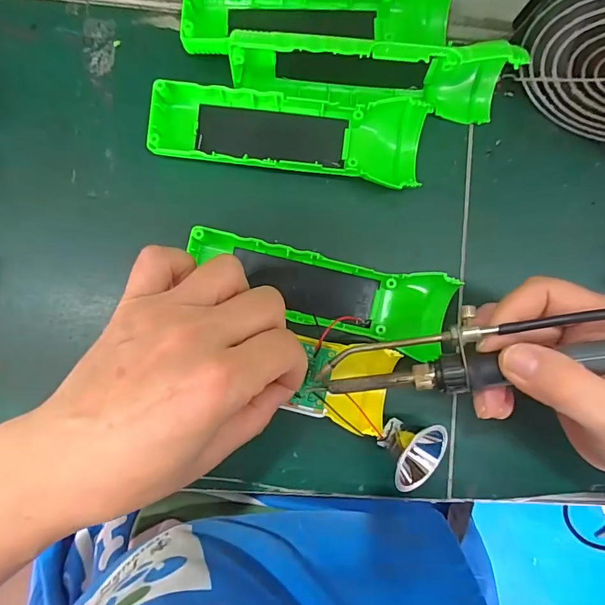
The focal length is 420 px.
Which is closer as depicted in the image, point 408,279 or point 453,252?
point 408,279

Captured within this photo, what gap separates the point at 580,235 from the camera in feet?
0.915

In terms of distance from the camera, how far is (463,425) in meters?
0.269

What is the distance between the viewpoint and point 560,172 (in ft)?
0.906

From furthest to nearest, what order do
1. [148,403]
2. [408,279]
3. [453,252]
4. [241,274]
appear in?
[453,252], [408,279], [241,274], [148,403]

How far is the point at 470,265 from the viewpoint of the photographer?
10.77 inches

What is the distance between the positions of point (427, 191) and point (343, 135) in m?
0.064

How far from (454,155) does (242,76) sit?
0.143 metres

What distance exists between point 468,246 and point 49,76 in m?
0.286

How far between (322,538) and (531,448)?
0.151 m

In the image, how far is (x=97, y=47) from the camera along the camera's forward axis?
26.0 centimetres

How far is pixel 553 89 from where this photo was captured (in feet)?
0.820

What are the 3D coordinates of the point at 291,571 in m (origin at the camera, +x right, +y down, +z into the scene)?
(-0.005, 0.125, 0.194)

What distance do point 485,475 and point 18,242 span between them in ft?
1.080

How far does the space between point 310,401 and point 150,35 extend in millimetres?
248

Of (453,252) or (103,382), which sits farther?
(453,252)

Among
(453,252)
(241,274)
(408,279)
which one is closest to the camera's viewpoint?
(241,274)

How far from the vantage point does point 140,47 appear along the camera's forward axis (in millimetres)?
263

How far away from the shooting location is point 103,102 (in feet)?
0.858

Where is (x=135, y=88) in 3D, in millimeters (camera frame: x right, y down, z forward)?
(-105, -135, 263)

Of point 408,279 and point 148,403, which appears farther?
point 408,279

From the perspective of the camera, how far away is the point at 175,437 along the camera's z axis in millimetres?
160

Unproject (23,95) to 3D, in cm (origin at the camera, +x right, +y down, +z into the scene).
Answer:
(-17.3, -12.8, 25.8)
